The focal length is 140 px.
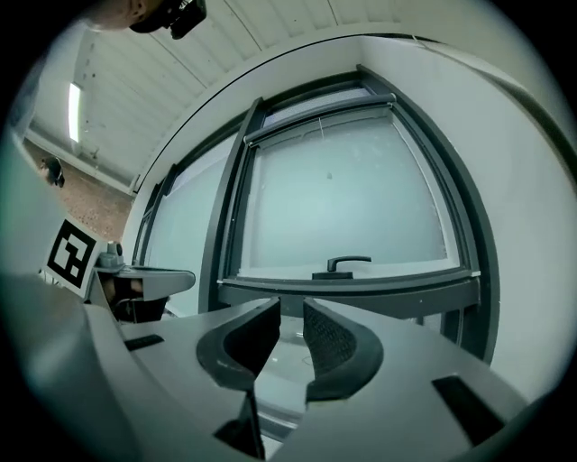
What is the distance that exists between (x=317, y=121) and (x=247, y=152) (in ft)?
1.369

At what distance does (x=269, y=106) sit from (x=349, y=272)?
1503 millimetres

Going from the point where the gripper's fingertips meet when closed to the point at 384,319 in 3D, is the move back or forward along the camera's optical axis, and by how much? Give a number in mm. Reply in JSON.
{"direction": "back", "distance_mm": 48}

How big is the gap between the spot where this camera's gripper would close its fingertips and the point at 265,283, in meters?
0.334

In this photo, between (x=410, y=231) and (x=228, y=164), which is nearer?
(x=410, y=231)

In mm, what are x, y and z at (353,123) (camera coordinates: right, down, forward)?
(327, -549, 556)

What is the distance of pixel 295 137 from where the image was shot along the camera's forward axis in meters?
0.688

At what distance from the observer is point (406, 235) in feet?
1.130

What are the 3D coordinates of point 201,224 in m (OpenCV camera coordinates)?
(-0.581, -0.039, 0.803)

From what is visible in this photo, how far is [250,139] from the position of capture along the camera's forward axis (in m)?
0.698

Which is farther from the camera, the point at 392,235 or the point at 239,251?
the point at 239,251

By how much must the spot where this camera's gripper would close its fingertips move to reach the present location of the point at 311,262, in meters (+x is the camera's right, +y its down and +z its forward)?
(0.079, 0.055, 0.342)

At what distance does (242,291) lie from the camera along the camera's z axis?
438 millimetres

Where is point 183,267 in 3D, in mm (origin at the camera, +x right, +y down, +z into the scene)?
(-728, 256, 776)

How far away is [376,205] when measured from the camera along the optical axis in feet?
1.347

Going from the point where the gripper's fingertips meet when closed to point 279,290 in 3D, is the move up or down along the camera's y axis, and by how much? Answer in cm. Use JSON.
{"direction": "down", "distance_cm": 12.7}

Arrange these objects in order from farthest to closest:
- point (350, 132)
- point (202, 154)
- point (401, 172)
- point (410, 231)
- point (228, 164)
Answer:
point (202, 154) → point (228, 164) → point (350, 132) → point (401, 172) → point (410, 231)

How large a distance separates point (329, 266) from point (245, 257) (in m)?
0.355

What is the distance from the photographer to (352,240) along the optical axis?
0.412 metres

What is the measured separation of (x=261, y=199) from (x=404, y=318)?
67.6cm

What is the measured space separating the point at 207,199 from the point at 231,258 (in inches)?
22.92

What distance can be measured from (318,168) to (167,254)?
137.8 centimetres

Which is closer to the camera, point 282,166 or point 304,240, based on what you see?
point 304,240

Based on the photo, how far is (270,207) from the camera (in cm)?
59.5

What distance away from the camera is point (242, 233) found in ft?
1.951

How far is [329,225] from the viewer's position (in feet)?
1.511

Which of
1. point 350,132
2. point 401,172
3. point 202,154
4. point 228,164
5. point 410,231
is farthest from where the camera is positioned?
point 202,154
